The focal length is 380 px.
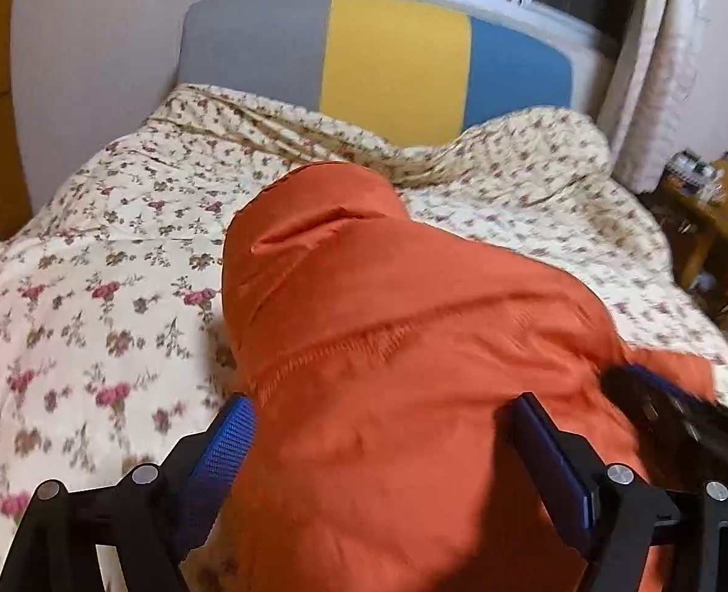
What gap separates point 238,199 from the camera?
1.881 feet

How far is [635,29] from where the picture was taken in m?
0.790

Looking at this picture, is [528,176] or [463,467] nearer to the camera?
[463,467]

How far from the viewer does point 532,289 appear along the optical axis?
0.132m

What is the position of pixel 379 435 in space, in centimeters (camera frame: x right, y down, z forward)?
(0.4, 3.9, 10.0)

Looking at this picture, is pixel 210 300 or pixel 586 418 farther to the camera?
pixel 210 300

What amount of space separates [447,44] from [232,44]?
1.767 ft

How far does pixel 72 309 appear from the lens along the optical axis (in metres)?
0.276

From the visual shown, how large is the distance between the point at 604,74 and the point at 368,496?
5.209 ft

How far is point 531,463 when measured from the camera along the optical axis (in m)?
0.087

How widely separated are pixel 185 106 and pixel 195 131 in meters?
0.070

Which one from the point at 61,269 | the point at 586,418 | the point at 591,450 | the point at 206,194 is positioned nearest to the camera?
the point at 591,450

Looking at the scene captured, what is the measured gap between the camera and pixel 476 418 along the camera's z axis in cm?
10.4

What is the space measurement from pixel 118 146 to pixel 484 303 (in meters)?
0.773

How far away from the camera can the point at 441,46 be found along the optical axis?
793mm

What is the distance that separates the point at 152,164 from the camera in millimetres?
586

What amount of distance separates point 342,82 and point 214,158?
35.3 cm

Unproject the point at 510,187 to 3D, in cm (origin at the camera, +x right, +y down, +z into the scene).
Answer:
(39.3, -29.6, 93.2)

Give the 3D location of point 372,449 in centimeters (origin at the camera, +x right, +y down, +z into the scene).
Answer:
(0.2, 4.2, 9.7)

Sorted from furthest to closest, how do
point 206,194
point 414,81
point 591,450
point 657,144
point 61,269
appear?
point 657,144, point 414,81, point 206,194, point 61,269, point 591,450

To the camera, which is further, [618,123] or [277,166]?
[618,123]

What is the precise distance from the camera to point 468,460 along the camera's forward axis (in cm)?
9.5

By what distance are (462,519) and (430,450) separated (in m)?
0.022
